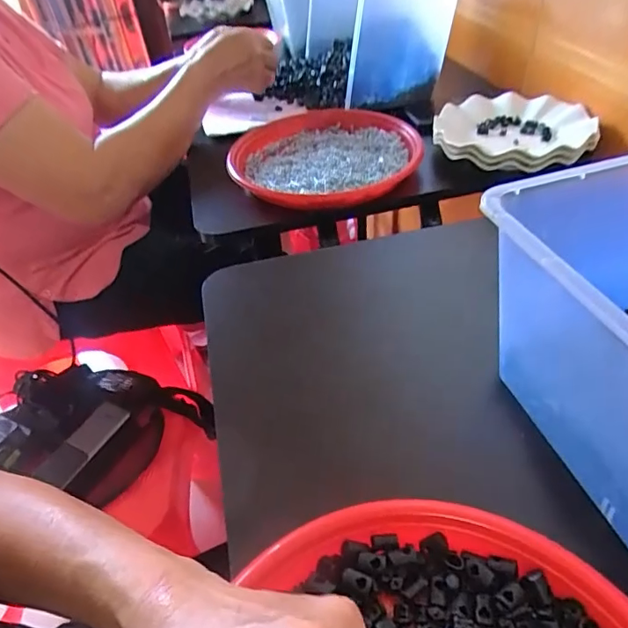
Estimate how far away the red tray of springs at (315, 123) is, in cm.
64.4
